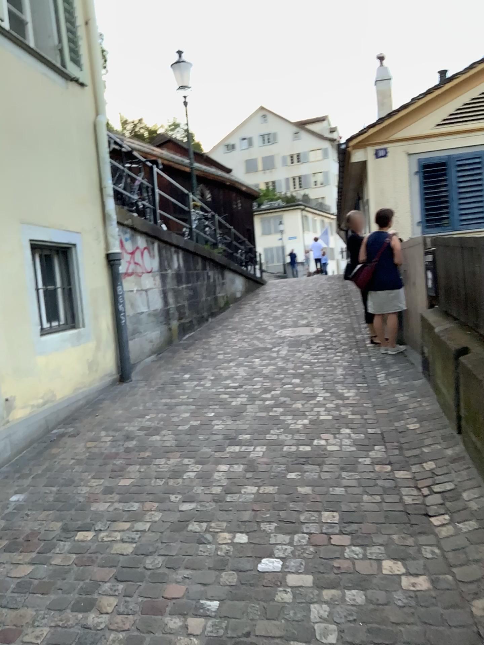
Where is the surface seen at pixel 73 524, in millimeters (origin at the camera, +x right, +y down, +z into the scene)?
(-888, 1105, 2832)

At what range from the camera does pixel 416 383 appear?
4.78 m

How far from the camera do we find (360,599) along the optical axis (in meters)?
2.07

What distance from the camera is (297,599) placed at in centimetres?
210

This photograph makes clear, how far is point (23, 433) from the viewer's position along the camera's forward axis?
4.09 meters

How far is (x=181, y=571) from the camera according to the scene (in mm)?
2340

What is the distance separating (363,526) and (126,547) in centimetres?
115

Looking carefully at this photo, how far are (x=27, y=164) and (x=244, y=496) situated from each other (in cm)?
325

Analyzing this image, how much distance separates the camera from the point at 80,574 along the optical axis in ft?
7.77

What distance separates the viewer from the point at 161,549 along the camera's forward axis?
99.5 inches

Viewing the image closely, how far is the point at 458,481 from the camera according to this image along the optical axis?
9.38 feet

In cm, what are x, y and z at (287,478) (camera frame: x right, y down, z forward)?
(28, 97, 319)

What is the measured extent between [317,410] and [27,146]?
3273 millimetres

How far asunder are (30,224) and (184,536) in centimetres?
296

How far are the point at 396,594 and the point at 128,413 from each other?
3097mm

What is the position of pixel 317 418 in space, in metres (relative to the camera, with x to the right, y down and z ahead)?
(0.60, 0.81, 4.21)

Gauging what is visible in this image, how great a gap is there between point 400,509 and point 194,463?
137 centimetres

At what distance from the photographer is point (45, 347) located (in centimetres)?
447
